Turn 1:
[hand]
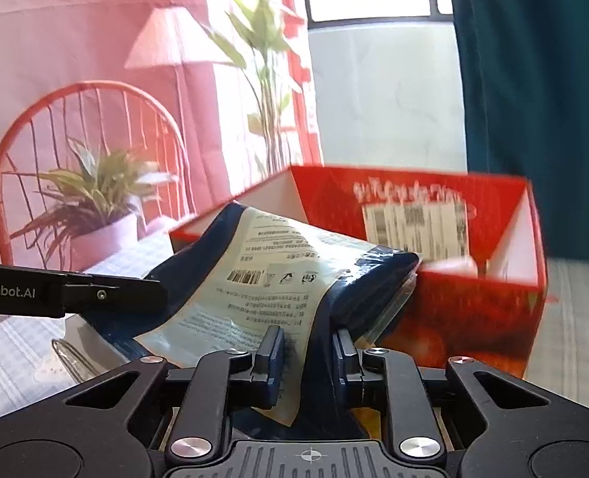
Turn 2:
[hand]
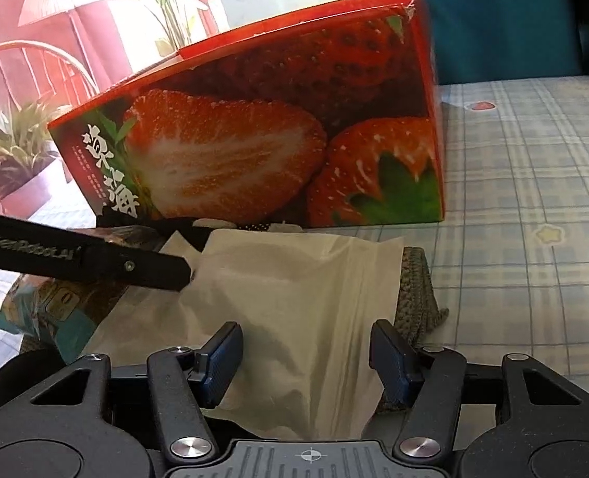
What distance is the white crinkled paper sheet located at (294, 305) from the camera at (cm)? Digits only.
16.2
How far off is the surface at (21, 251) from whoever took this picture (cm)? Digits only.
11.3
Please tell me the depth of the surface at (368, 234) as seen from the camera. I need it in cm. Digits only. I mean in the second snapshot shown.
23.9
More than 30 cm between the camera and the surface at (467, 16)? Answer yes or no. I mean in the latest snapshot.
yes
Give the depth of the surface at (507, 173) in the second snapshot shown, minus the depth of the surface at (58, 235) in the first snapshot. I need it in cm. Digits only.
-31.6
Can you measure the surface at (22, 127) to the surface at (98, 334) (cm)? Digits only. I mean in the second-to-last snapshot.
50.5
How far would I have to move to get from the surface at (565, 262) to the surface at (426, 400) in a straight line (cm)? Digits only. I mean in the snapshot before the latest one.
52.3
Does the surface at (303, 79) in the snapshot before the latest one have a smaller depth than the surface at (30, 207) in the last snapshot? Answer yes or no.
no
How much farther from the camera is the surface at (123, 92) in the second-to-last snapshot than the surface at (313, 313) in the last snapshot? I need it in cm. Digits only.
45.6
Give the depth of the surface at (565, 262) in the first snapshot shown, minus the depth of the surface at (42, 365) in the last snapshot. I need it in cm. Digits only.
25.3
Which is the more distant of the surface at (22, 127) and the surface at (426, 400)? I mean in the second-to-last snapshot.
surface at (22, 127)
